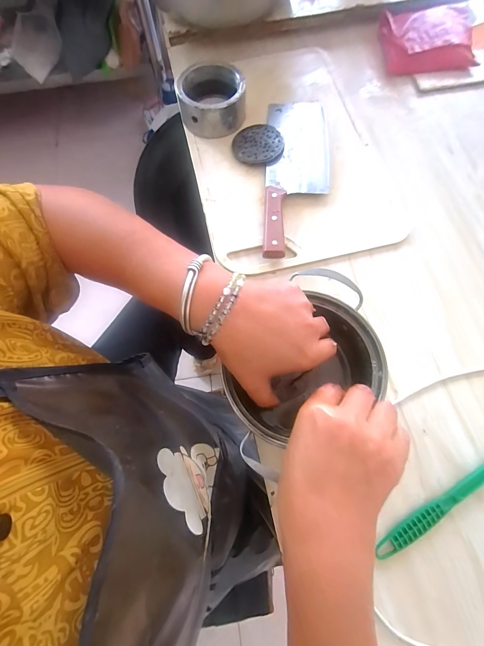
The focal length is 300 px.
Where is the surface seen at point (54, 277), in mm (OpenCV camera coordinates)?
(-177, -42, 285)

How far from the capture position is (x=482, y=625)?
0.966 feet

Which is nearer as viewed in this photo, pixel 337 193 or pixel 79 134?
pixel 337 193

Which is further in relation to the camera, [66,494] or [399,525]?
[399,525]

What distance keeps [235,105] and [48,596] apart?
1.867ft

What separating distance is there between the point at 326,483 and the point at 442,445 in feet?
0.743

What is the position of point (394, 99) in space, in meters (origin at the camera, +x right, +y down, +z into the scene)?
(0.253, -0.370, 0.515)

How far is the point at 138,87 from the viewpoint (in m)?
1.296

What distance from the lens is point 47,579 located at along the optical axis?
0.162m

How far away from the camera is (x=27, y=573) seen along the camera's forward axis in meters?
0.157

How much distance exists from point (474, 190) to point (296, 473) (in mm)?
487

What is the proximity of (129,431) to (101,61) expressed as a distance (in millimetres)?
1493

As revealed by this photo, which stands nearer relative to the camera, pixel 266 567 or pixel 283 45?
pixel 266 567

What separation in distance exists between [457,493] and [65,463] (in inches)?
14.92

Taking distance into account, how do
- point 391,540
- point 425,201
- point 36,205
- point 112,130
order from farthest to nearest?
point 112,130 > point 425,201 > point 391,540 > point 36,205

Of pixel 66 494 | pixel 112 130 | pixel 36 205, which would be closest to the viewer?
pixel 66 494

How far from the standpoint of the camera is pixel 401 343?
0.392 metres

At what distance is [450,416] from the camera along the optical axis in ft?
1.161

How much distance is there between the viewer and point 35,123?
4.799ft

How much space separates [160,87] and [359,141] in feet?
3.898

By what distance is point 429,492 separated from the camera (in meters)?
0.328

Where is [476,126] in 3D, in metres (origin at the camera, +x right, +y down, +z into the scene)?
(0.365, -0.305, 0.483)

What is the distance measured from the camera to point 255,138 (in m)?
0.485
